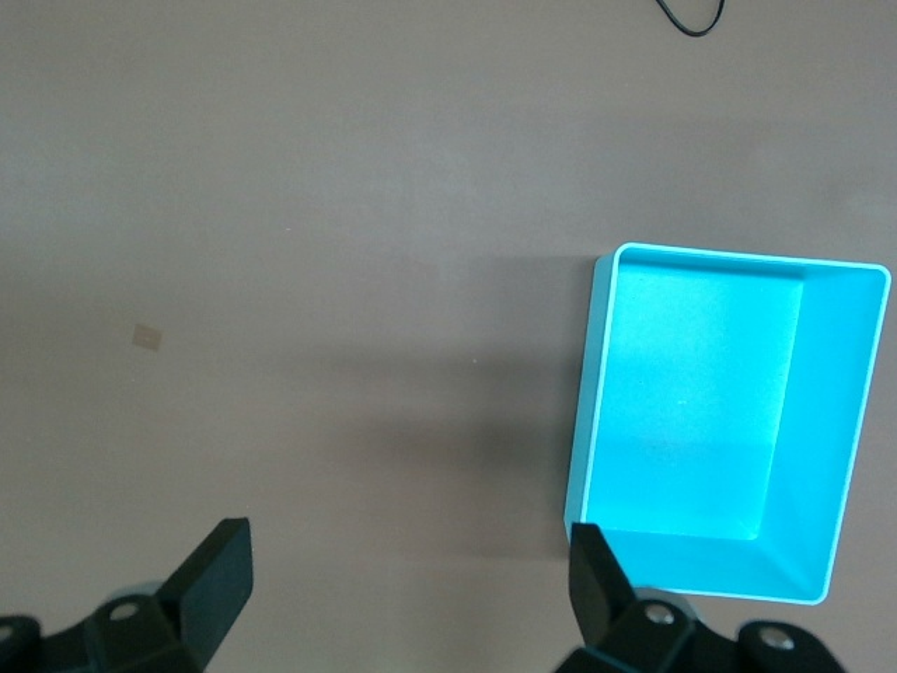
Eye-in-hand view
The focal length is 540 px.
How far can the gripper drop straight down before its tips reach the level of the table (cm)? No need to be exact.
42
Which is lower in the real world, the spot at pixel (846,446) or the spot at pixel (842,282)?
spot at pixel (842,282)
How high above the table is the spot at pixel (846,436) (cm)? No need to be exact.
9
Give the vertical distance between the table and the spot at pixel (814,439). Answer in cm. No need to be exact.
5
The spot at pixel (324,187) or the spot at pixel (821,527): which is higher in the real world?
spot at pixel (821,527)
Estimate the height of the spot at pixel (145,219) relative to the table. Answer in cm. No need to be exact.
0
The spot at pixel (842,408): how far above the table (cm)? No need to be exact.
8
